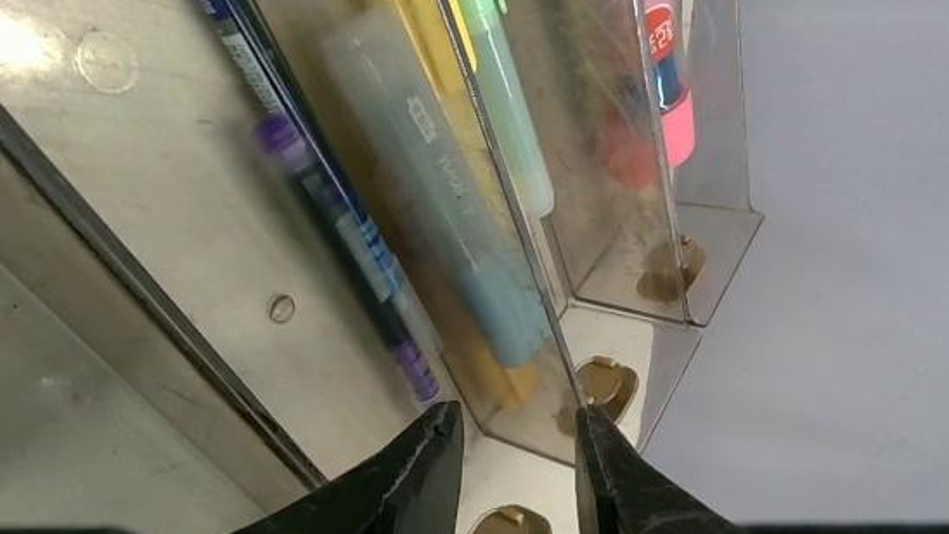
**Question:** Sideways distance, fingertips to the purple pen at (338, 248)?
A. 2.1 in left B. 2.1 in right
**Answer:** A

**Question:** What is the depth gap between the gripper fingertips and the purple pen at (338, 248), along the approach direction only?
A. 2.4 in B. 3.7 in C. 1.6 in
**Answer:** A

